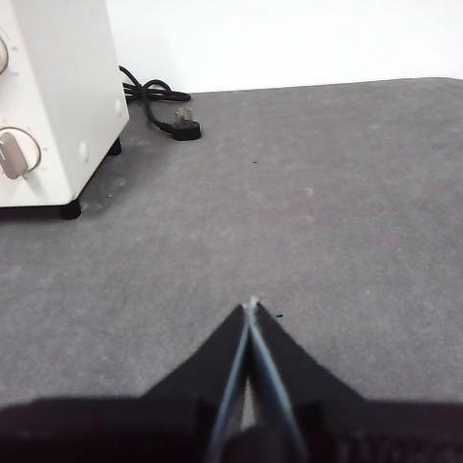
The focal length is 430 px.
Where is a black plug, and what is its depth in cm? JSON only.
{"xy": [185, 129], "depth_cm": 55.4}
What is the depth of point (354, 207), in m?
0.404
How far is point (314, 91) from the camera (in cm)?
70.8
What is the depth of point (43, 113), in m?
0.327
